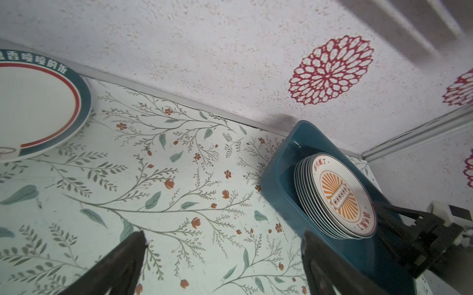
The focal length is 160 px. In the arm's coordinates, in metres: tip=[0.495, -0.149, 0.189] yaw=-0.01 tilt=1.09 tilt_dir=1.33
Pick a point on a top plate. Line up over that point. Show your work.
Top plate: at (45, 100)
Going straight down, the gripper lands at: (168, 253)
Gap right in the image: about -0.221 m
Gap up in the image: about 0.191 m
Image right, in the arm's axes = (cos(yaw), sin(yaw)) = (cos(-0.01), sin(-0.01)) = (1.000, -0.010)
Image up, in the arm's axes = (-sin(yaw), cos(yaw)) = (0.010, 1.000)
Move = gap right * image right + gap up * image up = -0.221 * (1.000, -0.010) + 0.191 * (0.010, 1.000) = (-0.219, 0.193) m
Goal = tip + move = (0.495, -0.149) + (-0.219, 0.193) = (0.276, 0.044) m
Distance to move = sqrt((-0.219)^2 + 0.193^2) = 0.292 m
Lined up before moving (within 0.02 m)? 0.292 >= 0.02, so no
